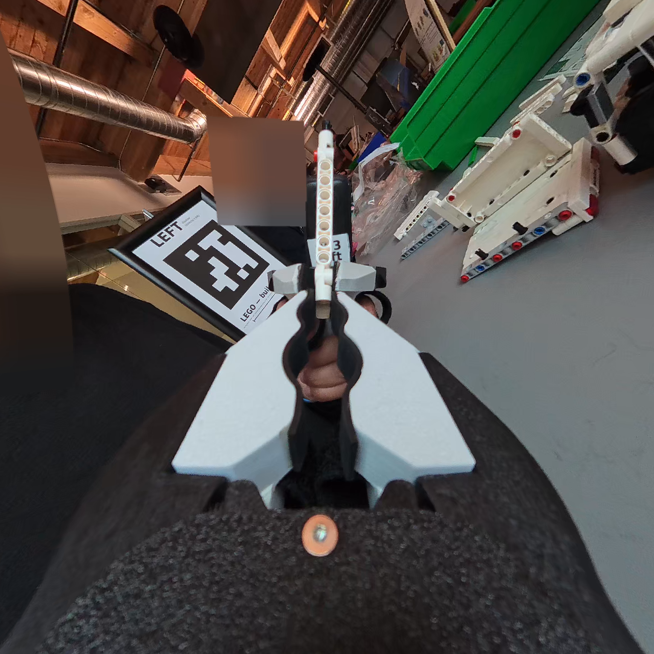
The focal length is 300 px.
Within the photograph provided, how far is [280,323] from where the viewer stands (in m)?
0.109

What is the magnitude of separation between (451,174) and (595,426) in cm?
46.3

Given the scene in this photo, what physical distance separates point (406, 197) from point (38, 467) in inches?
23.08

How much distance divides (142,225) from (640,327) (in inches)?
26.35

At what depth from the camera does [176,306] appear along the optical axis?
2713 mm

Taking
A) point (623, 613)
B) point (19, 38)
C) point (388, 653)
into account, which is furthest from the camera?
point (19, 38)

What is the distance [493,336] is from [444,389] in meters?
0.132

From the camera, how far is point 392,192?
22.78 inches

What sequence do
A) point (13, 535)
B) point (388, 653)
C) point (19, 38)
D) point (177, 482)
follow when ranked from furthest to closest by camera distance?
point (19, 38)
point (13, 535)
point (177, 482)
point (388, 653)

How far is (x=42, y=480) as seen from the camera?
19.5 centimetres

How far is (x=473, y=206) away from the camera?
0.273 metres

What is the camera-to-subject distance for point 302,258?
3.461ft

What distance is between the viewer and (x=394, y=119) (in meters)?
3.184

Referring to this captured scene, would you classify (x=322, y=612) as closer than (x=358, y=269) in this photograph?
Yes

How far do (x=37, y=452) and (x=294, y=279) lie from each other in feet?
0.701

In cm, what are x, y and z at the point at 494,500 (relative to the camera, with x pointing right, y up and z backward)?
(3.2, -3.3, -5.8)

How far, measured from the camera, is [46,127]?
290.0 centimetres

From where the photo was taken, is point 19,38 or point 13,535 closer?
point 13,535

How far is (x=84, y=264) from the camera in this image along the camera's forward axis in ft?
10.898

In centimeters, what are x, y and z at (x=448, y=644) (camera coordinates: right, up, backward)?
(1.6, -4.1, -3.9)

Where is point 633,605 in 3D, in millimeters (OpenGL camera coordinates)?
(86, -77, -86)

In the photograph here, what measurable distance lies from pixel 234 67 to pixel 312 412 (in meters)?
4.327

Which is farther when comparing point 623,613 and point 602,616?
point 623,613
